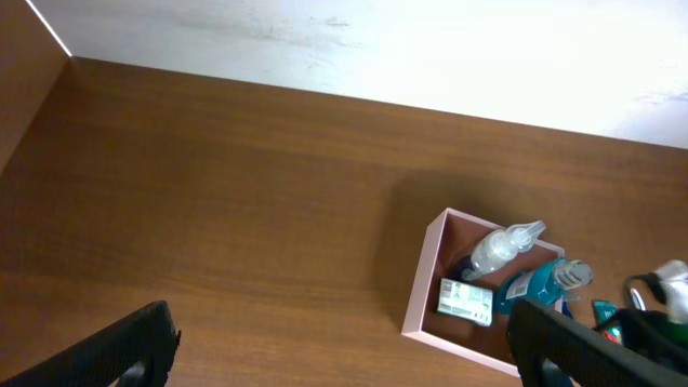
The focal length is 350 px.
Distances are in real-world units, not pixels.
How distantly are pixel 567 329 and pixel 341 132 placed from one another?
2.109 feet

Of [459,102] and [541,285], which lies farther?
[459,102]

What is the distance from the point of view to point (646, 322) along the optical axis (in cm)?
41.7

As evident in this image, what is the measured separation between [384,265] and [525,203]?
30.9 centimetres

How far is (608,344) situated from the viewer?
66mm

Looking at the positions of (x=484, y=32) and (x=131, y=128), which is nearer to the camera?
(x=484, y=32)

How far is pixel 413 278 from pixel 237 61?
52.2 cm

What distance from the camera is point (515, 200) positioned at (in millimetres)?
671

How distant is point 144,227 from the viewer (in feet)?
1.888

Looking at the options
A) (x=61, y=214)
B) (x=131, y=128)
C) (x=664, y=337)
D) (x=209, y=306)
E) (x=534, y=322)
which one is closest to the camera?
(x=534, y=322)

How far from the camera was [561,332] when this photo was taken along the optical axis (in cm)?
7.4

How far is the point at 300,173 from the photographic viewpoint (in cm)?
64.7

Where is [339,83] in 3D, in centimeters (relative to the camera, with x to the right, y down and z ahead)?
(-1.0, -22.1, 70.8)

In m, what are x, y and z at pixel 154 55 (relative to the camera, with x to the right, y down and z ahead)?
(-0.373, -0.271, 0.689)

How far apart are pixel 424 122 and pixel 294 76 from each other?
0.921 feet

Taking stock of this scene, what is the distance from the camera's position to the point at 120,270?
543 millimetres

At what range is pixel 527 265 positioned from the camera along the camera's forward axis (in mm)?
584

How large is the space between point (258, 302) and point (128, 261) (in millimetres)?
215

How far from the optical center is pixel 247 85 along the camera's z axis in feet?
2.365

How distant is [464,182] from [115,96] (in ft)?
2.282

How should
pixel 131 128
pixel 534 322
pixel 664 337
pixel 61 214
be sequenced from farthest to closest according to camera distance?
pixel 131 128
pixel 61 214
pixel 664 337
pixel 534 322

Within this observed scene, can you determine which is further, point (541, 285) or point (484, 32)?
point (484, 32)

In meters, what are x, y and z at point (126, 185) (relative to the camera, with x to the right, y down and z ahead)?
(-0.375, -0.014, 0.604)
